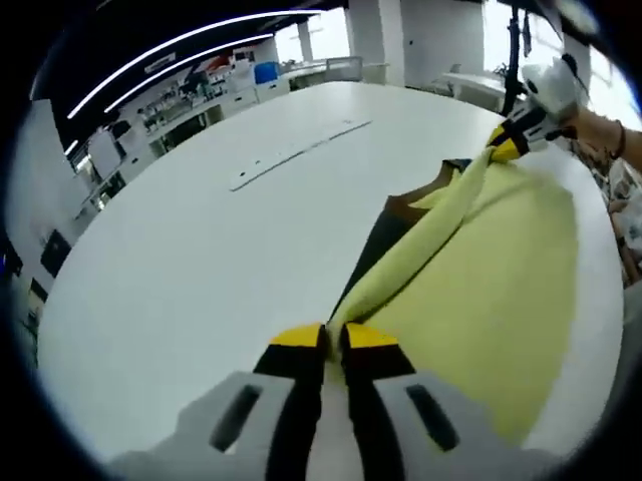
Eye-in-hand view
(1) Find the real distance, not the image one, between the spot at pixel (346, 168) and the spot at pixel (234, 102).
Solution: roughly 212.2 cm
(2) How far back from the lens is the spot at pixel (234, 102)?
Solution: Close to 166.2 cm.
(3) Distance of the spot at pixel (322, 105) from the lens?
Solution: I'd estimate 52.2 cm.
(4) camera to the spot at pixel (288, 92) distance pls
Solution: Around 195.1 cm.
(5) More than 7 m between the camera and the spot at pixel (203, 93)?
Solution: no
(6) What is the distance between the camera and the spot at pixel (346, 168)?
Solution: 26.7 cm or so.
